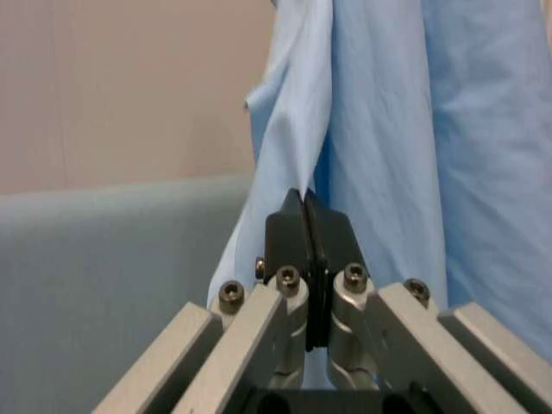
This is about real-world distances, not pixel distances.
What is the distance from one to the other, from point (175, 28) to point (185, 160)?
199mm

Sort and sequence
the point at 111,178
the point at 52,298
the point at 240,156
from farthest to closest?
1. the point at 240,156
2. the point at 111,178
3. the point at 52,298

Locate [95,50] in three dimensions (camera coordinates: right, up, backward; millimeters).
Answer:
(-302, 201, -469)

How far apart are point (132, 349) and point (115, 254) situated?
4.53 inches

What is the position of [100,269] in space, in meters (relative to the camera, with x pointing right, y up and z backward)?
(-0.249, -0.065, -0.400)

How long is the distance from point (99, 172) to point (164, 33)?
0.778ft

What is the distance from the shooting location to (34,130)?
16.57 inches

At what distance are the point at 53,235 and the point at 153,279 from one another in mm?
141

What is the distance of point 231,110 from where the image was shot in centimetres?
65.8

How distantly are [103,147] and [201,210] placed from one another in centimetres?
18.6

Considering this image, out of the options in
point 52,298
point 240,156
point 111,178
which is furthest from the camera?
point 240,156

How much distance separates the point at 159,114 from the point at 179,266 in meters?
0.233

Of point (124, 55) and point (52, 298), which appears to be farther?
point (124, 55)

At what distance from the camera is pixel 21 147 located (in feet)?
1.349

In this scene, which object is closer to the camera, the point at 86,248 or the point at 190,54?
the point at 86,248

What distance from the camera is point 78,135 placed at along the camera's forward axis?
1.501 ft

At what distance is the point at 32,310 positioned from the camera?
351 millimetres

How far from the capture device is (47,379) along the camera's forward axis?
365 millimetres

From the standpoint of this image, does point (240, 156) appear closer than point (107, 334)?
No

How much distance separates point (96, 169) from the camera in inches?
18.72

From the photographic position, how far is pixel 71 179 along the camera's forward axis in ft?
1.475

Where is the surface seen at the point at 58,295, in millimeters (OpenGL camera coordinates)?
(-286, -86, -368)

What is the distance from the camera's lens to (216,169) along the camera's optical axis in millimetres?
639
